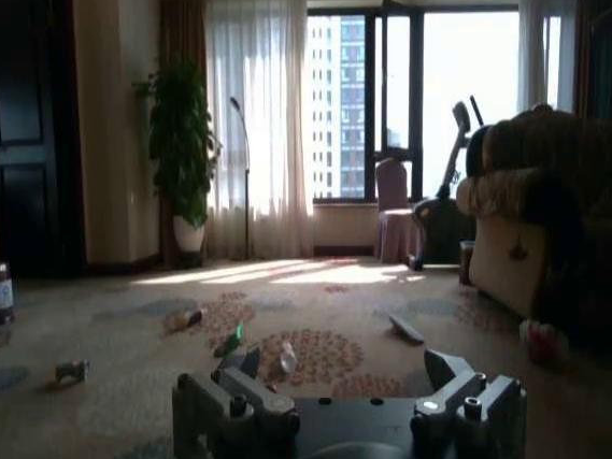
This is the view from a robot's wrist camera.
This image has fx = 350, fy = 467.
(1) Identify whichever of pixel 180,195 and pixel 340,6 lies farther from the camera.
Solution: pixel 340,6
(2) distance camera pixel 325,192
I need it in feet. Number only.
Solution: 14.6
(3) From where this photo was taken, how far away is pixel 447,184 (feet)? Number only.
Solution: 11.2
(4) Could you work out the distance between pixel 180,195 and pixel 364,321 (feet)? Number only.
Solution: 7.6
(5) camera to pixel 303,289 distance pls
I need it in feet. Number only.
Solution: 9.1
